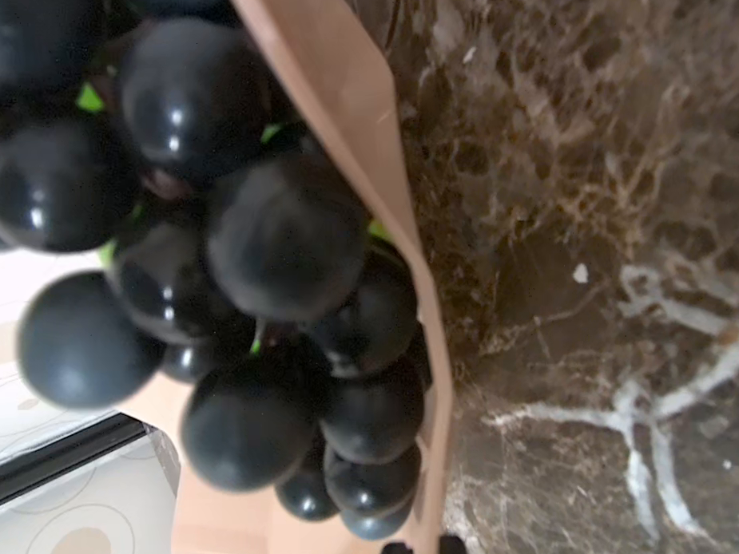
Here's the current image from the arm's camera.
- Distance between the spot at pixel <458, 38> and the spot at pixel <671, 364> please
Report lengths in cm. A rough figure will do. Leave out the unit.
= 8
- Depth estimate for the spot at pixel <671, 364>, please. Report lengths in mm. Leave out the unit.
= 100
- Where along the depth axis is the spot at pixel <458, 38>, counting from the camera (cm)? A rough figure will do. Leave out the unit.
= 12
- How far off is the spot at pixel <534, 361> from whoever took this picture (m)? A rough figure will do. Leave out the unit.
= 0.13
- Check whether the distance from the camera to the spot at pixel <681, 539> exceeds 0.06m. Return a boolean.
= true
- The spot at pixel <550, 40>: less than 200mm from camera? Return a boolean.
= true
